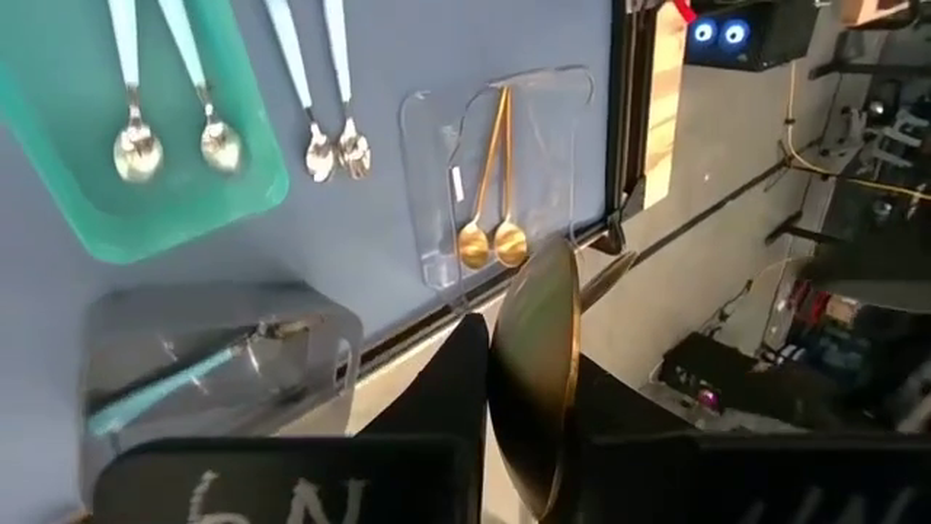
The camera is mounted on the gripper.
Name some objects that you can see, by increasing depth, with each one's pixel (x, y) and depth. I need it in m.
green plastic tray: [63, 92], 0.291 m
clear plastic tray: [258, 364], 0.438 m
clear plastic tray: [447, 133], 0.493 m
black box with blue eyes: [751, 35], 1.721 m

